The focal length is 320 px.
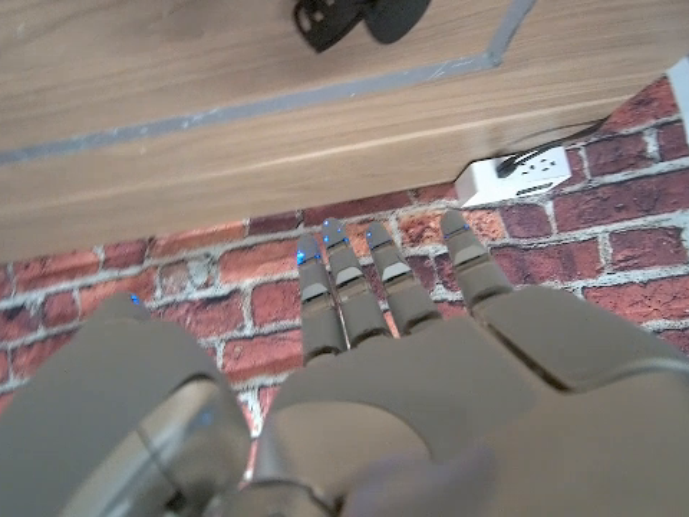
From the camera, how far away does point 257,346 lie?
1.506ft

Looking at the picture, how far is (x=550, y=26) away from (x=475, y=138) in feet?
0.52

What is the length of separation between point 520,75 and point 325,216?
1.026 ft

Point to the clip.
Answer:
(356, 17)

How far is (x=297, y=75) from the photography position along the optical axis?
0.841ft

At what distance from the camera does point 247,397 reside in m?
0.44

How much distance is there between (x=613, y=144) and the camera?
0.53 metres

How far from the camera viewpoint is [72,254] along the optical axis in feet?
1.81

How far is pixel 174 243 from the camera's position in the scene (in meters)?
0.53

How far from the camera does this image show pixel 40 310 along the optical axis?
0.55 meters

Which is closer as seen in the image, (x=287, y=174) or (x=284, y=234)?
(x=287, y=174)

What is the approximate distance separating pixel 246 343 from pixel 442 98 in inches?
15.05

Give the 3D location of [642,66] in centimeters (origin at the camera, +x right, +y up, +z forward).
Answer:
(29.6, 17.5, 34.1)

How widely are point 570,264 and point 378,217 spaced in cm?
31.4

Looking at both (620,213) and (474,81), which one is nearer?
(474,81)

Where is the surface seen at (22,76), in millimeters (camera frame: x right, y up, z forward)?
(-216, 112, 205)

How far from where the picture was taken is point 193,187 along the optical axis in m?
0.40

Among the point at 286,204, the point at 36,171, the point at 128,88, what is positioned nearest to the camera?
the point at 128,88
